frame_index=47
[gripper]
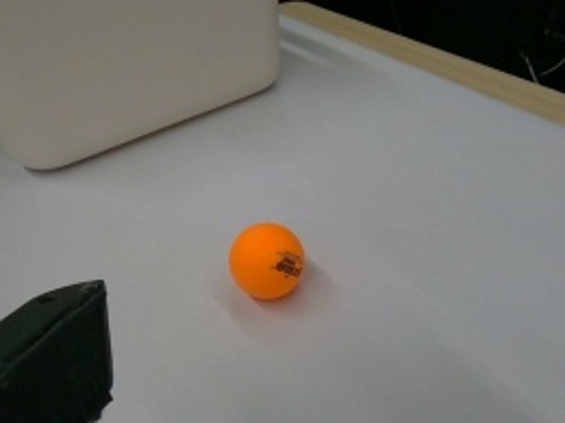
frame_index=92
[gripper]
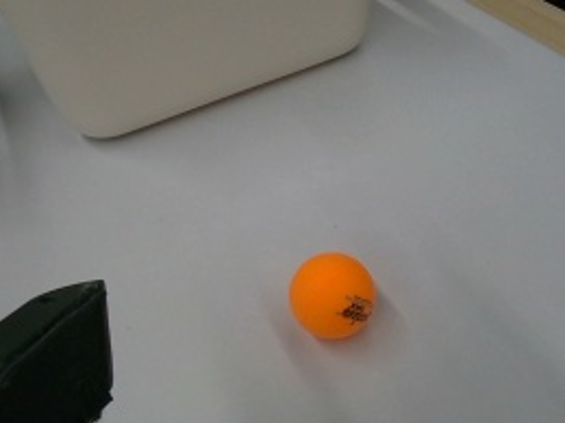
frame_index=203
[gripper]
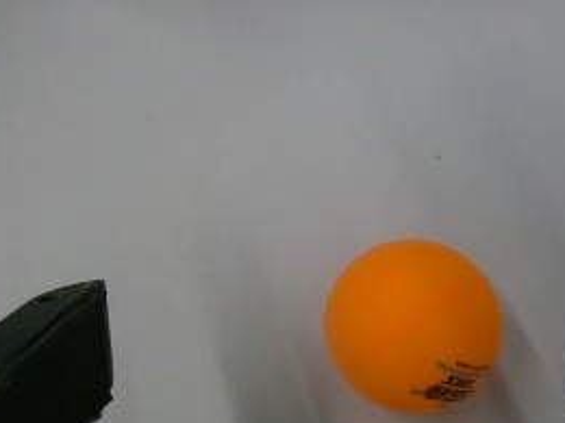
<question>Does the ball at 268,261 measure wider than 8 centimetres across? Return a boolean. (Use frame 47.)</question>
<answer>False</answer>
